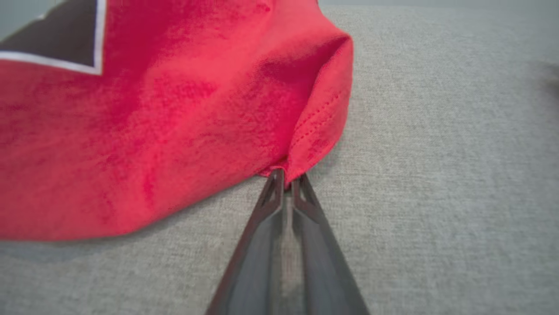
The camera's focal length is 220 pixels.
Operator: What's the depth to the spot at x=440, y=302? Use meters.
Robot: 0.077 meters
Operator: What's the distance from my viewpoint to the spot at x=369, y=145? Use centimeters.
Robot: 11.6 centimeters
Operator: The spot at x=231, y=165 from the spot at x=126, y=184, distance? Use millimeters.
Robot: 46 millimeters
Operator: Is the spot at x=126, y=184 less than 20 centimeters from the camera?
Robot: yes
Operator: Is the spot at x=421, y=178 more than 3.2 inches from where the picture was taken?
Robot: yes
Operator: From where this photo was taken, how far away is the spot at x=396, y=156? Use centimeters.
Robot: 11.1 centimeters
